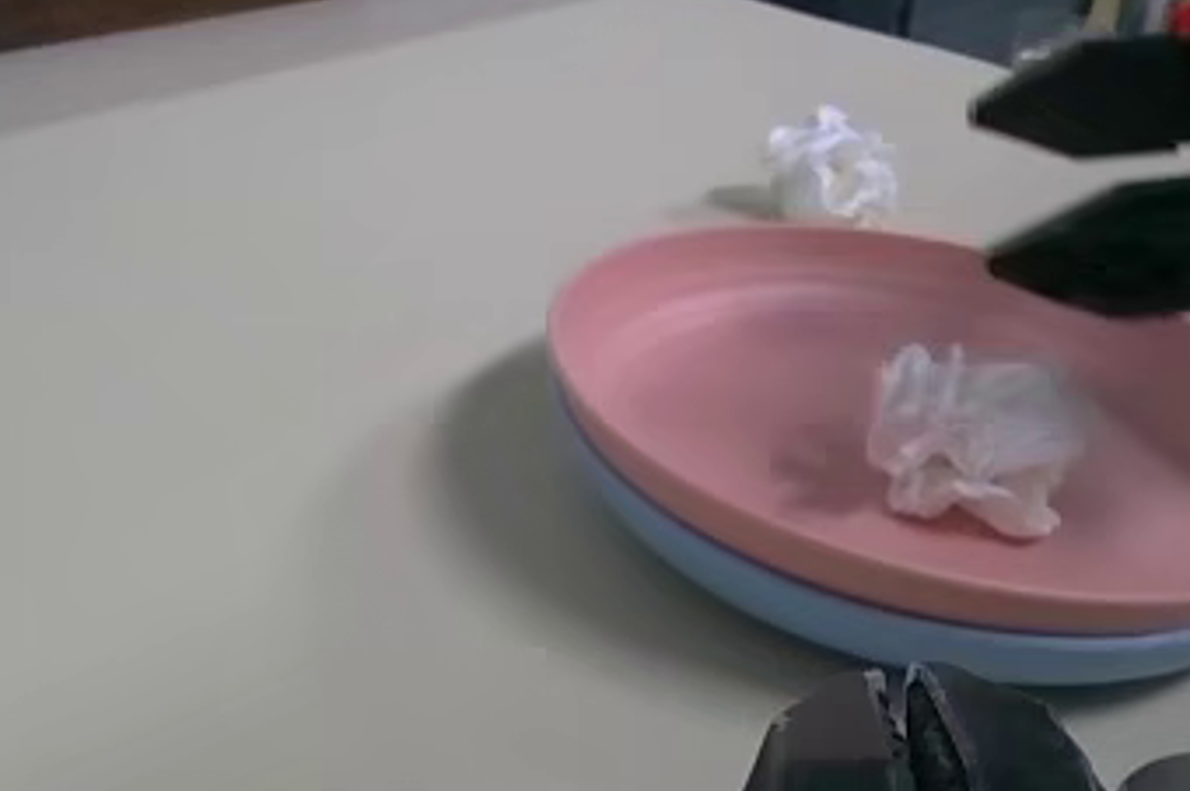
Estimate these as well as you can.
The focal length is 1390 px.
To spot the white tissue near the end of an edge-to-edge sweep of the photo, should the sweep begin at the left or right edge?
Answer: left
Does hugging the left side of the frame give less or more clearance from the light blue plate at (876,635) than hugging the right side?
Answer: more
